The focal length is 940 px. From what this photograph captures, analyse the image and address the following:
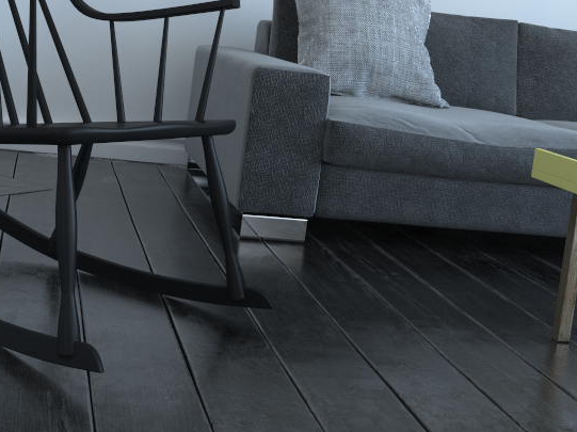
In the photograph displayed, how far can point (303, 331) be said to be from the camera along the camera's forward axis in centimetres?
192

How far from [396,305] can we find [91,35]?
1847mm

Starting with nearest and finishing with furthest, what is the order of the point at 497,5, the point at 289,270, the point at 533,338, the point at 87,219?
the point at 533,338 < the point at 289,270 < the point at 87,219 < the point at 497,5

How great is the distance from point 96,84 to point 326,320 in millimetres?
1862

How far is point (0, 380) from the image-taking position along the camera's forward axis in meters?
1.49

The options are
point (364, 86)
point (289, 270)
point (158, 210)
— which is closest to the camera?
point (289, 270)

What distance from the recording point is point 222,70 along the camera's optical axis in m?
2.92

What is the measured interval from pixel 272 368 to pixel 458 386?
1.10 ft

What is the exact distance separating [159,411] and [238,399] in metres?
0.14

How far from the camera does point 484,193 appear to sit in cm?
275

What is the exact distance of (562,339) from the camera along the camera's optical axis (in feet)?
6.87

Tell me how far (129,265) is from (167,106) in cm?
151

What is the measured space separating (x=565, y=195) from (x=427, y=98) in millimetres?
557

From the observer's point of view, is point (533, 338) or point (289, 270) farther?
point (289, 270)

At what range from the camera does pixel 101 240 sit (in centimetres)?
240

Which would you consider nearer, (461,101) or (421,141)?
(421,141)

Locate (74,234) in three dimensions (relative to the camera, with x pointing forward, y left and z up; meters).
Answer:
(1.52, 0.35, -0.03)

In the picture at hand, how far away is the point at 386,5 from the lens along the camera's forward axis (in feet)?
10.2

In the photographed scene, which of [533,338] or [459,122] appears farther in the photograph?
[459,122]

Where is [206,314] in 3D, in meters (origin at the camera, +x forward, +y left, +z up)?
(1.94, 0.17, -0.20)

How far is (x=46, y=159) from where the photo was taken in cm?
341

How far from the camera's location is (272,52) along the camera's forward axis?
3.28 m

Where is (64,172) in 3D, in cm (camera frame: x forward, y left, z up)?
(153, 37, 7)
